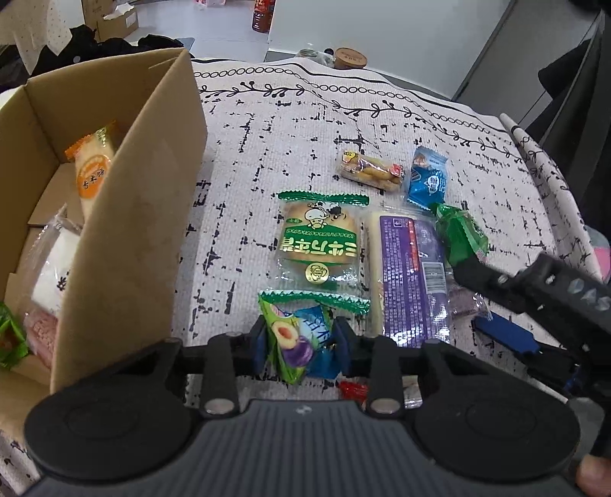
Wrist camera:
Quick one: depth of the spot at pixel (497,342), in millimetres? Roughly 171 mm from the viewpoint.
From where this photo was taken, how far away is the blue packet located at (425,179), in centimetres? I'd say 19.9 cm.
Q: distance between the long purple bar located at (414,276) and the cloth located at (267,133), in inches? 6.4 in
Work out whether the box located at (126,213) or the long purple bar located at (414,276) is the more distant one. The long purple bar lies farther out.
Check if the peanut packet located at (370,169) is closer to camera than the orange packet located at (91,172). No
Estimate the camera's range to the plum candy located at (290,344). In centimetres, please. Estimated at 12.7 cm.
